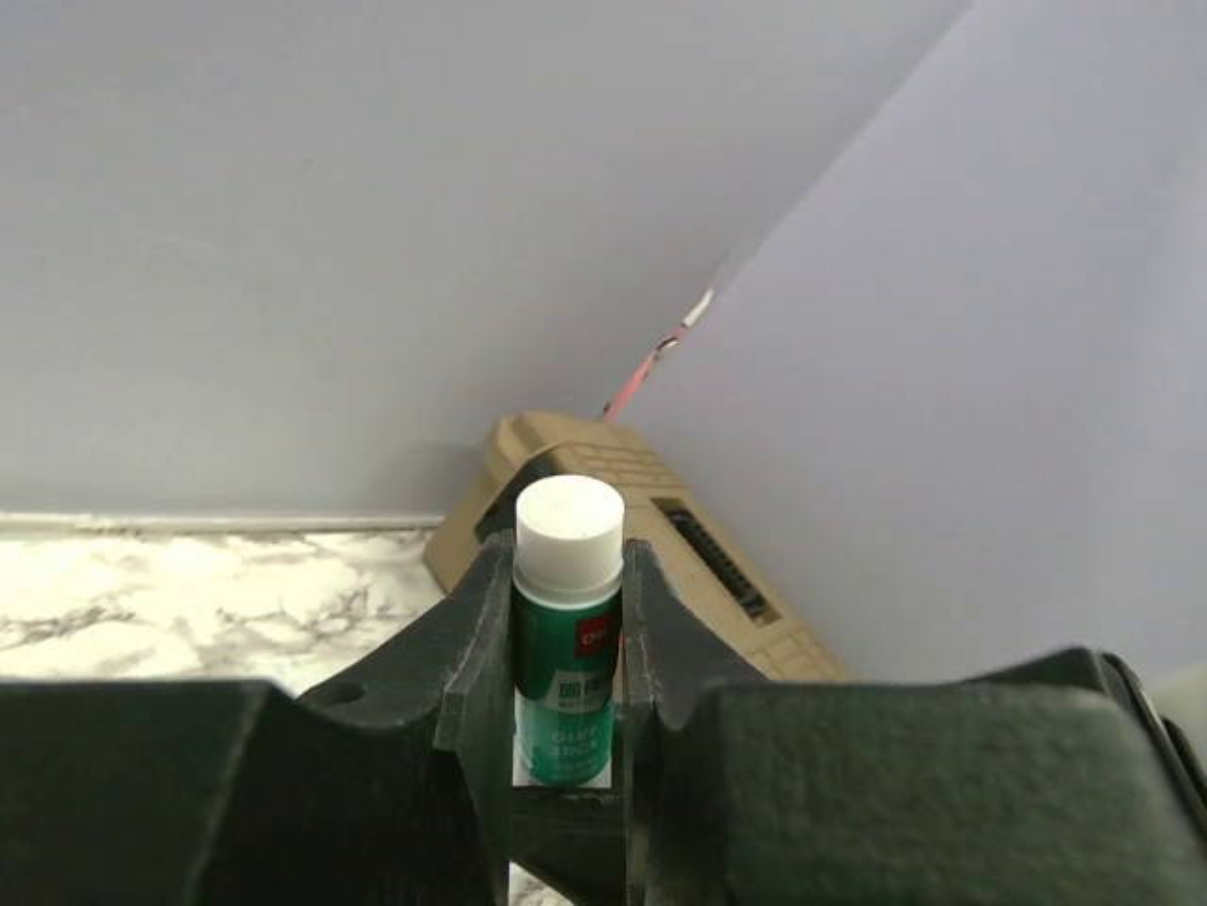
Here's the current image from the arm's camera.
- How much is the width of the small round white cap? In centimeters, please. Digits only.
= 1.7
